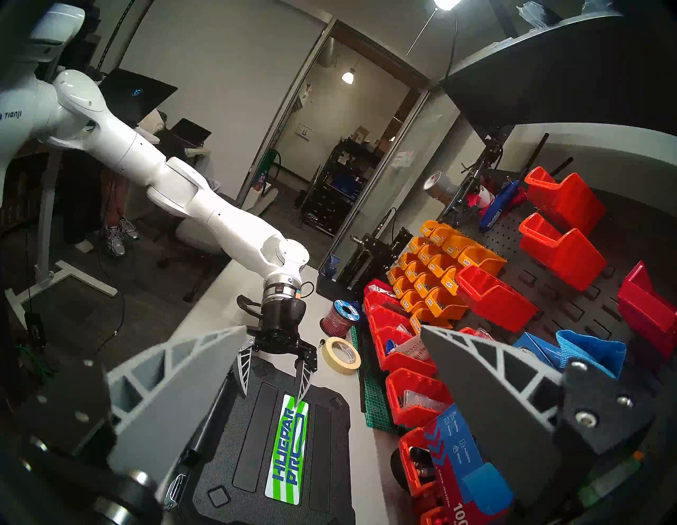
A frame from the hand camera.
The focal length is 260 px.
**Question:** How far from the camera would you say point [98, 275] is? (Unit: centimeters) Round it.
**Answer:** The distance between the lens and point [98, 275] is 145 centimeters.

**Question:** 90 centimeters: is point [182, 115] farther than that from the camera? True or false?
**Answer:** True.

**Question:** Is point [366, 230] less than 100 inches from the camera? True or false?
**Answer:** True.

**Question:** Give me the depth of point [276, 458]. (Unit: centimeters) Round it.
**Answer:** Relative to the camera, point [276, 458] sits at a depth of 29 centimeters.

